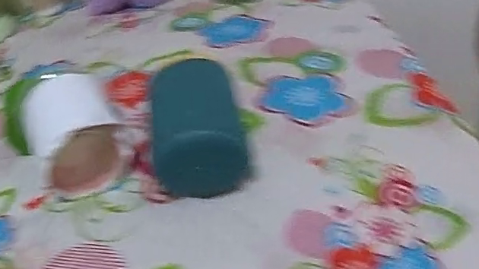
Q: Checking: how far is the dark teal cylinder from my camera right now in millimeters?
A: 278 millimeters
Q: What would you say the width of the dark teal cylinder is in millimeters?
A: 55 millimeters
